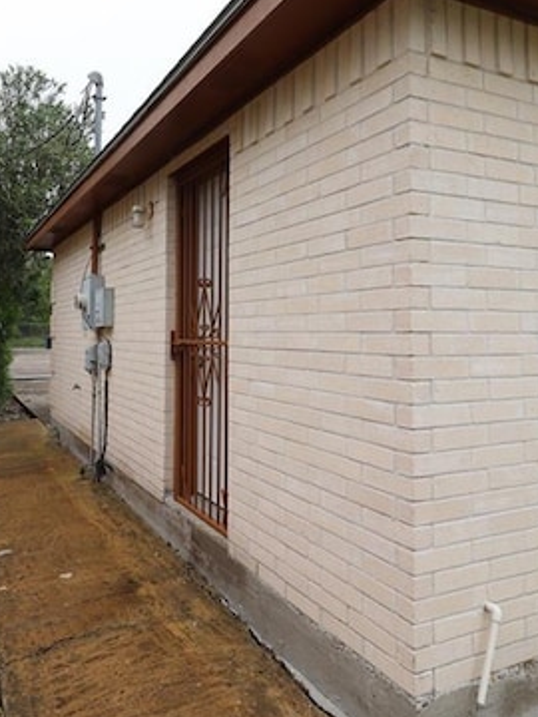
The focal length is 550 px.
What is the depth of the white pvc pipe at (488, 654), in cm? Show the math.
Endpoints: (491, 602), (484, 706)
True size ≈ 39.3 cm
Apparent size = √((491 − 484)² + (706 − 602)²) = 104 px
Depth = focal length × true size / apparent size = 550 × 39.3 / 104 = 207.8 cm
